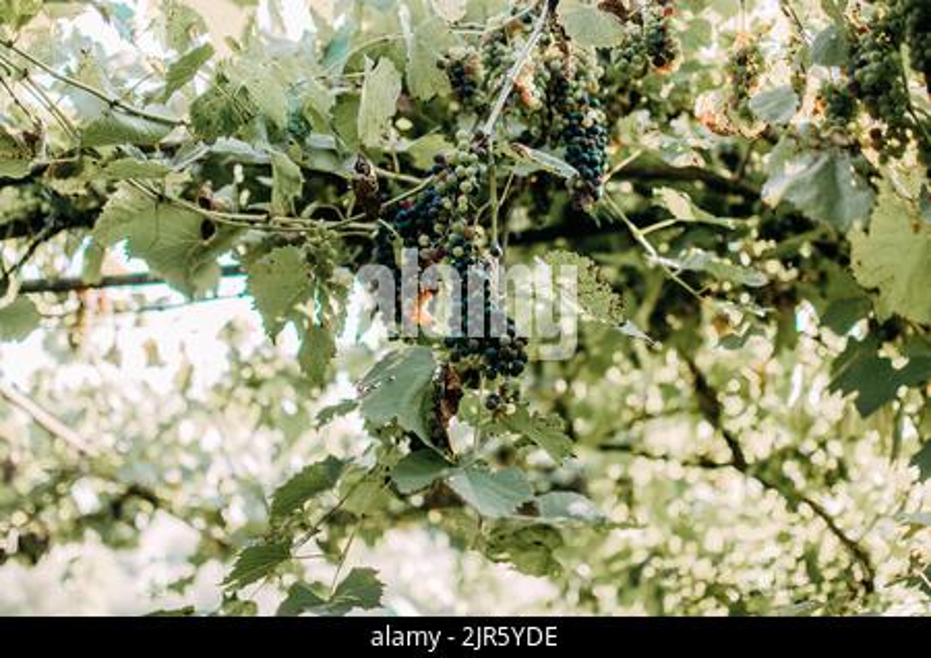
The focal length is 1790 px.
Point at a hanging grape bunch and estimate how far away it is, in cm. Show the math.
Position in the image: (468, 259)
Edges: (437, 156), (495, 406)
Apparent size = √((495 − 437)² + (406 − 156)²) = 257 px
Real size ≈ 17.6 cm
Distance = focal length × real size / apparent size = 1790 × 17.6 / 257 = 122.6 cm
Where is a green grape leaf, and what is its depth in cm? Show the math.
Position in the image: (166, 238)
Edges: (104, 207), (218, 265)
Apparent size = √((218 − 104)² + (265 − 207)²) = 128 px
Real size ≈ 10.8 cm
Distance = focal length × real size / apparent size = 1790 × 10.8 / 128 = 151.0 cm
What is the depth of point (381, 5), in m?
1.50
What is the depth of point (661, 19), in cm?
145.8
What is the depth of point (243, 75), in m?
1.29
